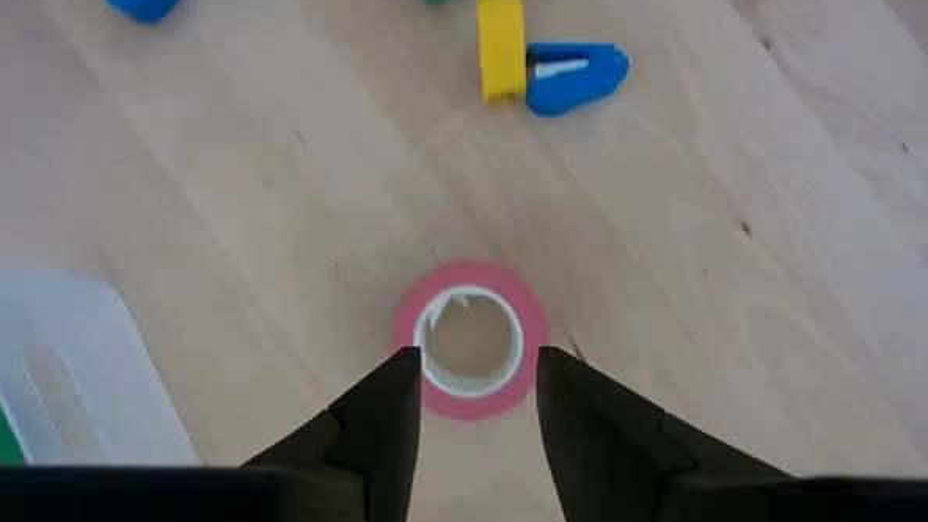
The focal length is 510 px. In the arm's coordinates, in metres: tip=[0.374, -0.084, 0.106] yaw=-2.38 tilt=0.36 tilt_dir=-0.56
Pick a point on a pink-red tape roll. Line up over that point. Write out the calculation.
Pink-red tape roll: pixel (465, 277)
Going straight down, the gripper lands at: (478, 326)
Offset right in the picture ≈ -0.005 m
Offset up in the picture ≈ 0.020 m
Picture right, in the arm's axes = (cos(yaw), sin(yaw)) = (cos(-2.38), sin(-2.38)) = (-0.724, -0.690)
Picture up, in the arm's axes = (-sin(yaw), cos(yaw)) = (0.690, -0.724)
Move = offset right · picture right + offset up · picture up = -0.005 · (-0.724, -0.690) + 0.020 · (0.690, -0.724) = (0.017, -0.011) m
Goal = tip + move = (0.374, -0.084) + (0.017, -0.011) = (0.391, -0.095) m
Length of the move = √(0.017² + (-0.011)²) = 0.02025 m
Lined up already (within 0.02 m)? 0.02025 ≥ 0.02, so no
